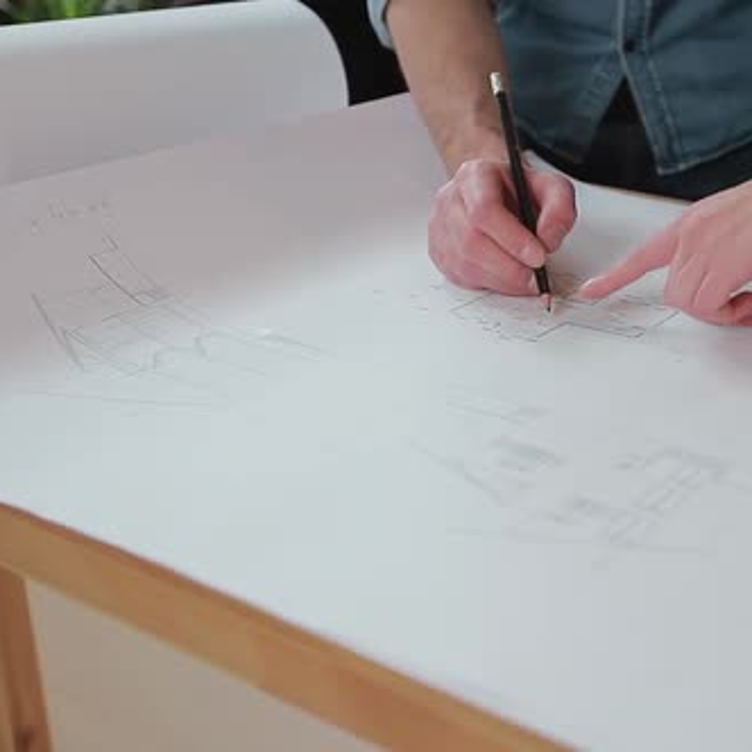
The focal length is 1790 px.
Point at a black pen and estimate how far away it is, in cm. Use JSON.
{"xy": [519, 177], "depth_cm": 124.5}
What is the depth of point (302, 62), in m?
1.539
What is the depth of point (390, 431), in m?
1.011
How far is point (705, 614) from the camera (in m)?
0.859
